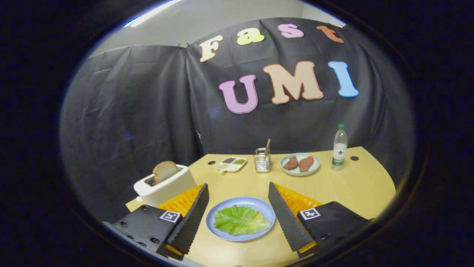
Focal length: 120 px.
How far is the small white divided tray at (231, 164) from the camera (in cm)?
72.4
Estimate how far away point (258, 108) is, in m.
0.855
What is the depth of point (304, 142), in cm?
78.4
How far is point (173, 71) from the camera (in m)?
0.845
